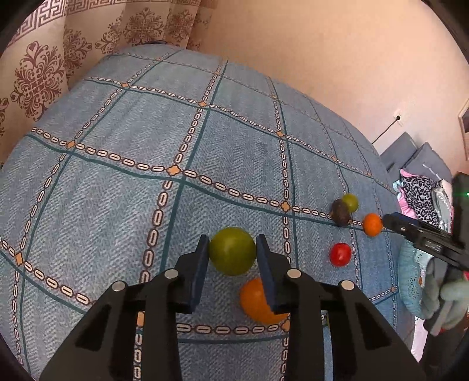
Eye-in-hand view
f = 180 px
The Euclidean distance from the green fruit at pixel (232, 248) to the orange at pixel (253, 300) measures 44 millimeters.
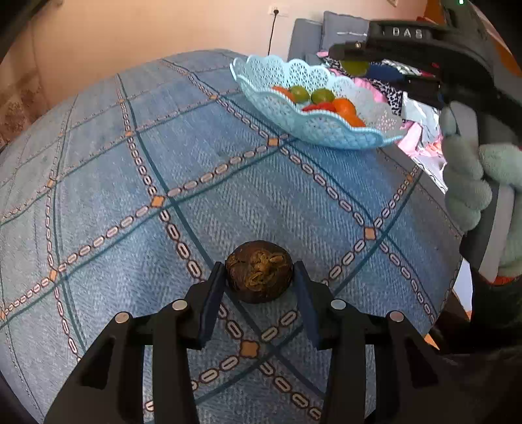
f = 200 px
The Euclidean distance from the blue patterned cloth at pixel (145, 177) to the dark brown round fruit at pixel (258, 267) measures 135 millimeters.
